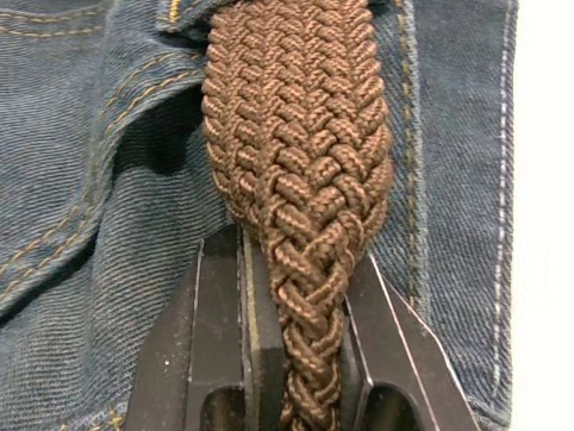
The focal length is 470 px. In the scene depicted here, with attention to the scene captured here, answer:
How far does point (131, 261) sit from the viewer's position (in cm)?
8.6

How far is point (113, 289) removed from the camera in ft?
0.274

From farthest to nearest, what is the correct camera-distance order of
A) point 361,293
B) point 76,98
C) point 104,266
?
point 76,98
point 104,266
point 361,293

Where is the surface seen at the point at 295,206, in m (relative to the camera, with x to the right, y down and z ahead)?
(0.001, -0.001, 0.063)

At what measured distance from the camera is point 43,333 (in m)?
0.087

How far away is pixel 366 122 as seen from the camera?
69 millimetres

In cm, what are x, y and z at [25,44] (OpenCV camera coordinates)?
(-6.9, -4.5, 11.8)

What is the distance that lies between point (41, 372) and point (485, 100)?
0.379ft

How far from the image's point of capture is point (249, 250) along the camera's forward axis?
0.069m

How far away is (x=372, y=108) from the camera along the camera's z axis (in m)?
0.071

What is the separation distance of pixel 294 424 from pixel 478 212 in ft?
0.211

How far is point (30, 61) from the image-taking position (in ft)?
0.377

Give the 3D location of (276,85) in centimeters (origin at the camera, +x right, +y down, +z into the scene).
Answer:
(-0.2, -2.0, 7.3)

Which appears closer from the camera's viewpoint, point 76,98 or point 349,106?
point 349,106

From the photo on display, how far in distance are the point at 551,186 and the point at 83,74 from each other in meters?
0.120

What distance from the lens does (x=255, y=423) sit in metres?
0.060

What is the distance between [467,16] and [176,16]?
0.269 feet

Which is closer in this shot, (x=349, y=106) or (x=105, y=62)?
(x=349, y=106)

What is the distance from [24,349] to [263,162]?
0.059m

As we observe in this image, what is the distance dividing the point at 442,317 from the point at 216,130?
0.183 ft

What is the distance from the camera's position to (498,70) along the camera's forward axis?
12.4cm

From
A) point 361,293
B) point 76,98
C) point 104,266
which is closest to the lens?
point 361,293

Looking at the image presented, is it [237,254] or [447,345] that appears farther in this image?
[447,345]
